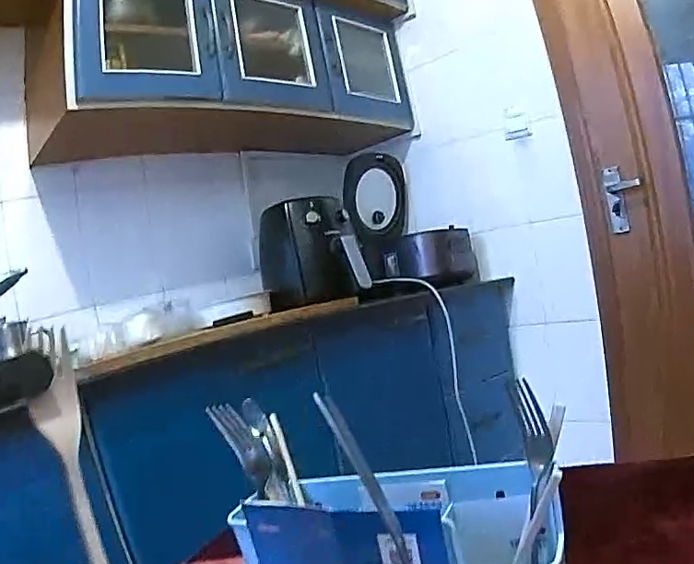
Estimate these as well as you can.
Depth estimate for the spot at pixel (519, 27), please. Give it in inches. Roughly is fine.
61
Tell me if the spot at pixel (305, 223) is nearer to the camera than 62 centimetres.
no
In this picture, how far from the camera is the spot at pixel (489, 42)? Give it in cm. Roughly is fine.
161
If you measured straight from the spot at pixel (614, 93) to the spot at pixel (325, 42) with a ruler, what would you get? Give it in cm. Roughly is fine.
80
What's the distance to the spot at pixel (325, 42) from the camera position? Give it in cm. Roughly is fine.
156
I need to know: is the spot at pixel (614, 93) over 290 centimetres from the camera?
no
